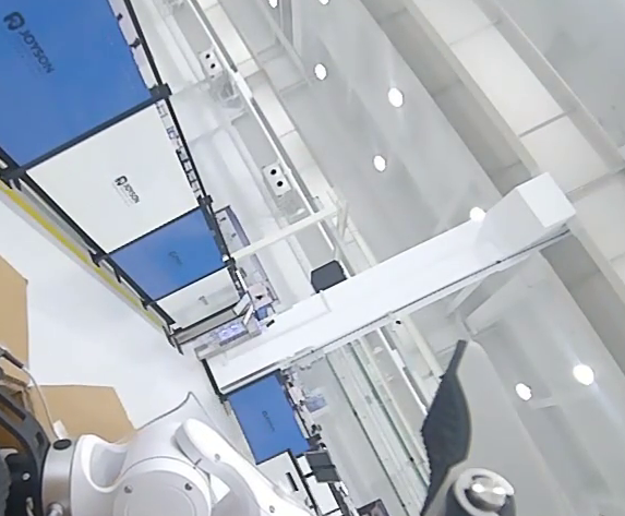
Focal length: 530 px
For this image, is the camera closer to the spot at pixel (x=173, y=163) or not, when compared with the spot at pixel (x=542, y=164)?
yes
For this image, is the camera closer to the spot at pixel (x=106, y=446) or not, when compared with the spot at pixel (x=614, y=484)?
yes
For this image, is the camera closer to the spot at pixel (x=272, y=51) or not, when compared with the spot at pixel (x=41, y=45)?
no
Give the depth of the spot at pixel (x=526, y=177) relative to the camera. I need it in meters.
8.17
The spot at pixel (x=614, y=484) and the spot at pixel (x=526, y=177): distance? I need it in meters.
5.08
Distance, the spot at pixel (x=542, y=164) to the spot at pixel (x=41, y=45)? I need it in meters.
6.86
